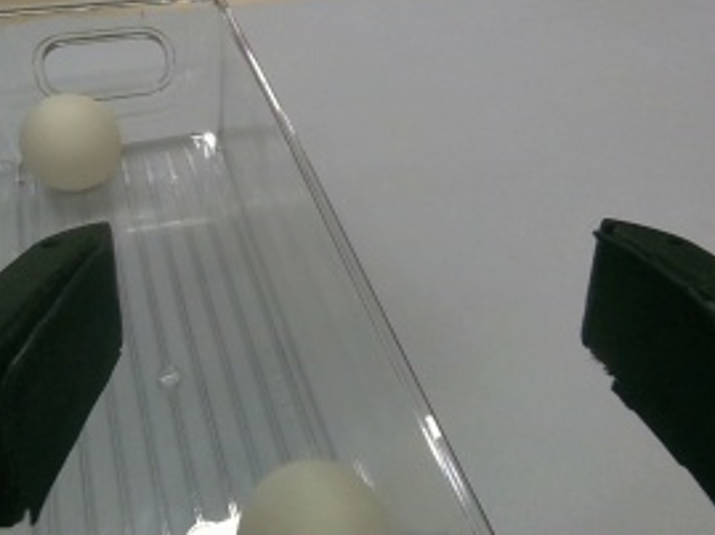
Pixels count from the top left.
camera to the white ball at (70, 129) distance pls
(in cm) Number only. 23.7
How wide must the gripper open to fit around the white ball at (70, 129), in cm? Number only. 4.0
